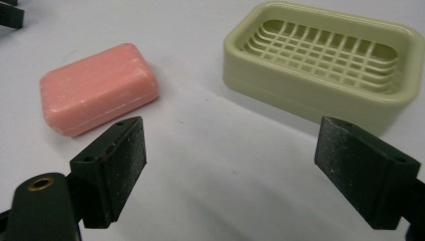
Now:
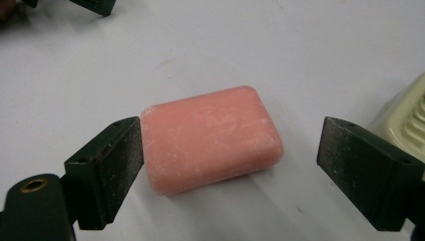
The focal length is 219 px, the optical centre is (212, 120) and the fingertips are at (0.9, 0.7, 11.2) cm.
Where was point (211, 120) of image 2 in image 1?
[94, 69]
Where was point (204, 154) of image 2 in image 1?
[88, 90]
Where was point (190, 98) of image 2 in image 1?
[80, 60]
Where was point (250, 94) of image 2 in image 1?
[127, 47]
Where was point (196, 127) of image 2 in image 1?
[83, 75]
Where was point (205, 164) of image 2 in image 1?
[88, 96]
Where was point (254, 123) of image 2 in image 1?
[128, 63]
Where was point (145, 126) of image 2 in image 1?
[41, 85]
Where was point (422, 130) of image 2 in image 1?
[261, 44]
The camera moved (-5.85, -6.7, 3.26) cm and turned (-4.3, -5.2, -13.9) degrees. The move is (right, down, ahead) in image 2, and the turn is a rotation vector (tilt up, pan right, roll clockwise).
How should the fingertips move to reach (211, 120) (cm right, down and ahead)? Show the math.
In image 1: (94, 69)
Lens distortion: small
Without the rotation = (94, 69) rotated by (4.3, 5.2, 13.9) degrees = (133, 30)
Parallax in y = 30 − 120 = -90 px
Pixels from centre = 30 − 120 = -90 px
Depth = (focal length × move down − pixels from centre × move ahead) / parallax = (219 × (-6.7) − (-90) × 3.26) / (-90) = (-1467.3 − (-293.4)) / (-90) = -1173.9 / (-90) = 13.0 cm
Right of the camera = (x − centre x) × depth / focal length = (211 − 212) × 13.0 / 219 = -0.1 cm
Down from the camera = (y − centre y) × depth / focal length = (120 − 120) × 13.0 / 219 = 0.0 cm
From the fingertips = (right, down, depth) − fingertips = (-0.1, 0.0, 13.0) − (0.9, 0.7, 11.2) = (-1.0, -0.7, 1.8) cm
Between the fingers? no
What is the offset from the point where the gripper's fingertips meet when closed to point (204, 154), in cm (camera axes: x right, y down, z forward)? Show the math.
In image 1: (88, 90)
Lens distortion: small
Without the rotation = (88, 90) rotated by (4.3, 5.2, 13.9) degrees = (123, 49)
Parallax in y = 49 − 154 = -105 px
Pixels from centre = 49 − 120 = -71 px
Depth = (focal length × move down − pixels from centre × move ahead) / parallax = (219 × (-6.7) − (-71) × 3.26) / (-105) = (-1467.3 − (-231.46)) / (-105) = -1235.84 / (-105) = 11.8 cm
Right of the camera = (x − centre x) × depth / focal length = (204 − 212) × 11.8 / 219 = -0.4 cm
Down from the camera = (y − centre y) × depth / focal length = (154 − 120) × 11.8 / 219 = 1.8 cm
From the fingertips = (right, down, depth) − fingertips = (-0.4, 1.8, 11.8) − (0.9, 0.7, 11.2) = (-1.3, 1.1, 0.6) cm
Between the fingers? maybe
